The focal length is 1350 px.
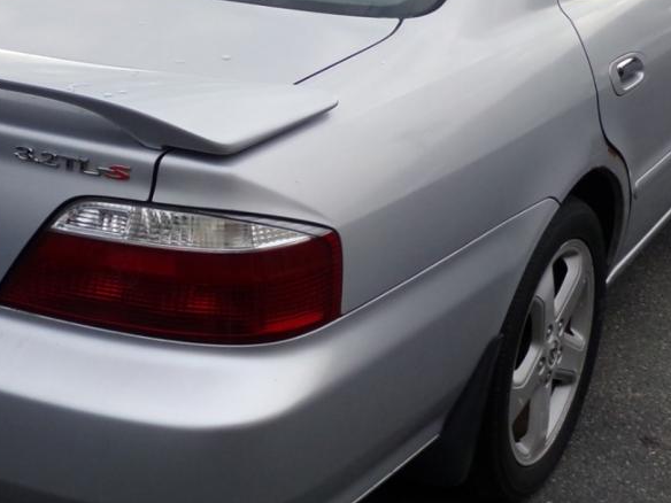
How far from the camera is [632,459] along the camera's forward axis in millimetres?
3231

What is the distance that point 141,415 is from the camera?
6.70 feet

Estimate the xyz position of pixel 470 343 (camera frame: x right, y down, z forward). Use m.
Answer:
(0.25, 0.17, 2.53)

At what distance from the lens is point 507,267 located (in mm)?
2591

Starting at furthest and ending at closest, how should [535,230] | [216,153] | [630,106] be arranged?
[630,106] → [535,230] → [216,153]

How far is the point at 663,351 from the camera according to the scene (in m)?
3.76

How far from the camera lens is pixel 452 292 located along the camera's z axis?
7.95ft

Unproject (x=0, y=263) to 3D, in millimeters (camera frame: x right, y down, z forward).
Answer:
(-535, 19, 2137)

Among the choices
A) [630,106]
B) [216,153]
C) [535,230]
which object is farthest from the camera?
[630,106]

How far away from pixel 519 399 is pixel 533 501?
11.0 inches

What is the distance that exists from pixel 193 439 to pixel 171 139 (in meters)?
0.45

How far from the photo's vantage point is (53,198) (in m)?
2.08

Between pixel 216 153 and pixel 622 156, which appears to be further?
pixel 622 156

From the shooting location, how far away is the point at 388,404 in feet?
7.58

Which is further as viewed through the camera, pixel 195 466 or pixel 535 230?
pixel 535 230

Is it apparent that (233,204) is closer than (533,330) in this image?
Yes

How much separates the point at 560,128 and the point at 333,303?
0.86m

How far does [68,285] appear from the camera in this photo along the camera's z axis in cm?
211

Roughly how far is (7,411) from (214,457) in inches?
13.5

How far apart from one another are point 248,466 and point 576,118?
1185mm

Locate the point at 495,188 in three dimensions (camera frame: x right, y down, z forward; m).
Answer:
(0.30, -0.12, 2.54)

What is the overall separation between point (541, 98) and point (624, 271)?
4.41ft

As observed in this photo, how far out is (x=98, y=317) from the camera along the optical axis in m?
2.11
